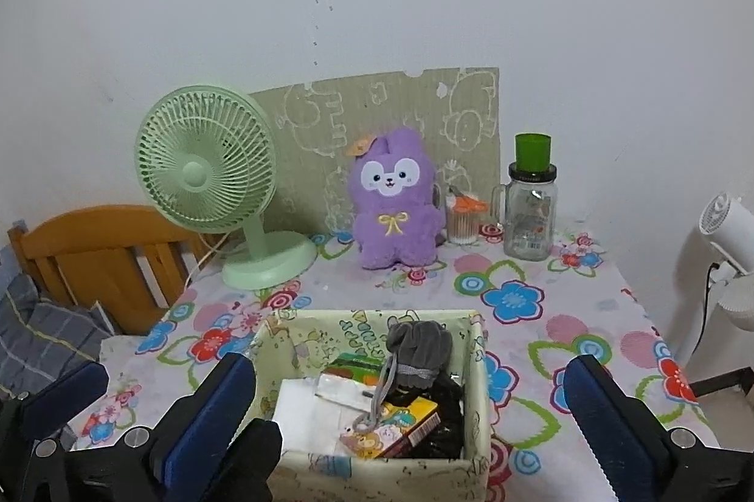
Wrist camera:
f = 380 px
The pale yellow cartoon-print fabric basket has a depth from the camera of 19.7 cm.
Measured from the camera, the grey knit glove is 29.3 cm away.
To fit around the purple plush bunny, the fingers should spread 12.5 cm.
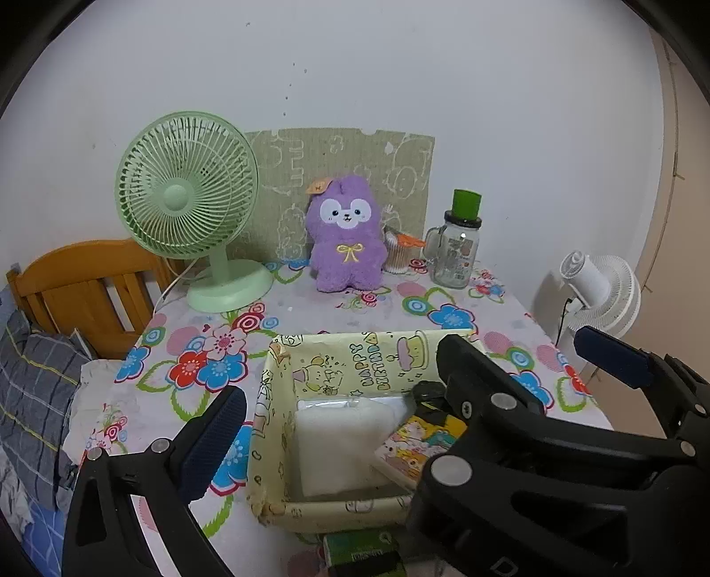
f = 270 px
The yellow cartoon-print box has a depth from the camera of 16.9 cm.
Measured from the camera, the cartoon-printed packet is 19.2 cm away.
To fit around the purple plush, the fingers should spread 12.6 cm.
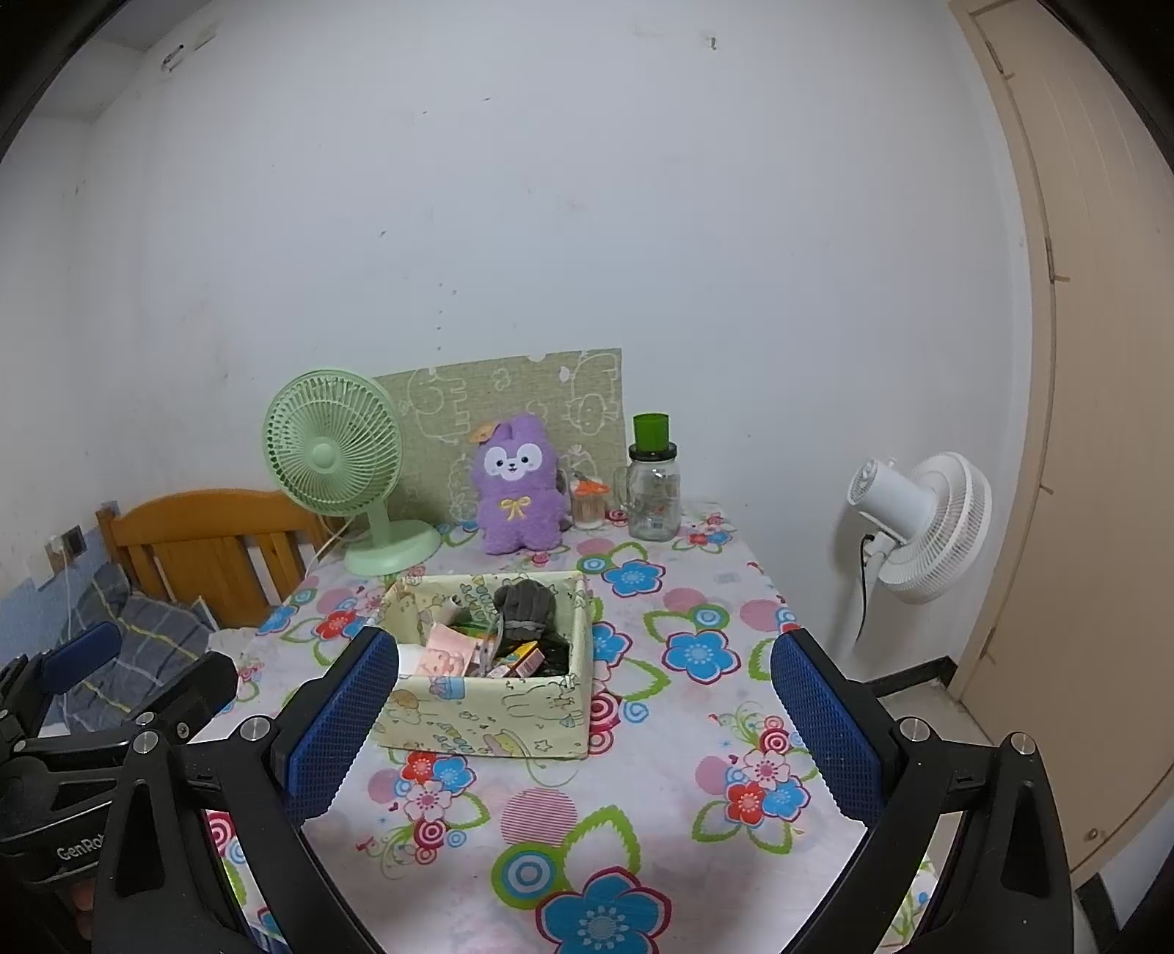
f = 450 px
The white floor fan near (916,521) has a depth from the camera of 62.3 cm.
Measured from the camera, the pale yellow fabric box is 30.7 cm away.
